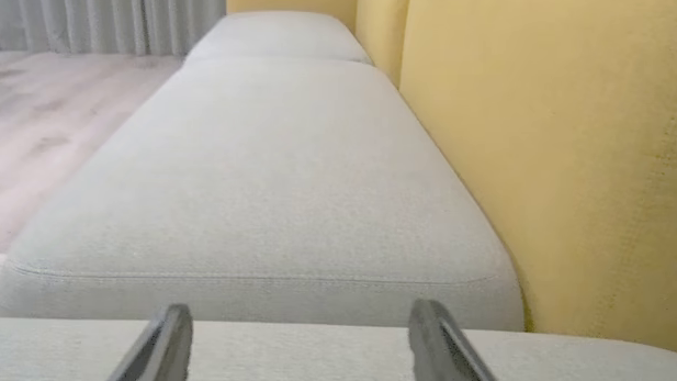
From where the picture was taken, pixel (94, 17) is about 11.2ft away.
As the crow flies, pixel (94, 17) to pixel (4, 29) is 2.0ft.
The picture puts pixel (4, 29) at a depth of 11.3ft.
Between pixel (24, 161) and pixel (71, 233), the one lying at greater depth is pixel (24, 161).
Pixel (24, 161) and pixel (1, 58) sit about 6.7ft from each other.
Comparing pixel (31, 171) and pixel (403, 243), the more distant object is pixel (31, 171).
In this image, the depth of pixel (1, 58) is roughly 10.8ft.
